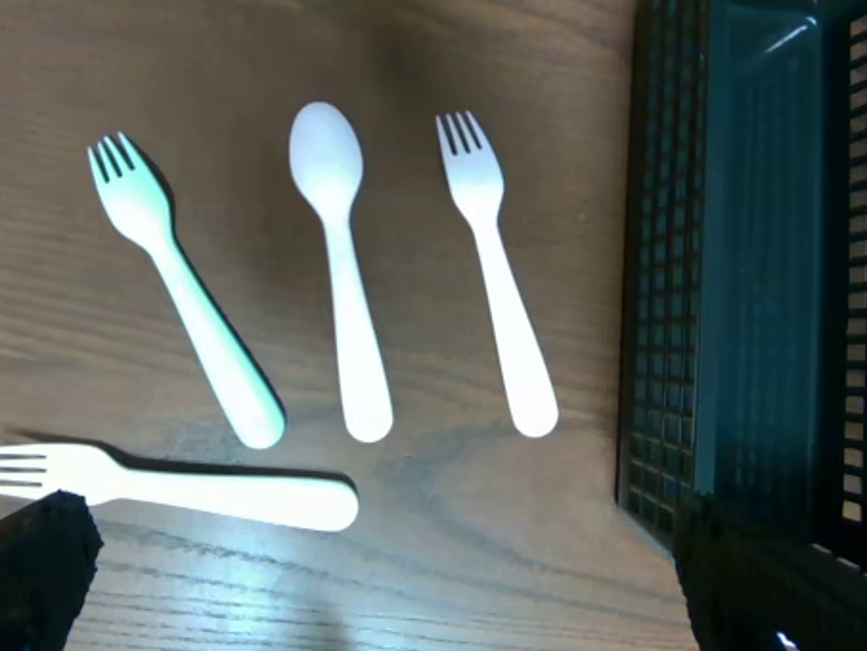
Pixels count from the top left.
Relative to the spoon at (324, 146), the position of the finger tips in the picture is lower.
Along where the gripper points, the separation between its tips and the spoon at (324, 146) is 221 millimetres.
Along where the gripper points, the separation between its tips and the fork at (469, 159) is 225 millimetres.
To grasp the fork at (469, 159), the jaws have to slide right.
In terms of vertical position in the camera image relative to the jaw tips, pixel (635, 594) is further down.
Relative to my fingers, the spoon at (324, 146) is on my left.
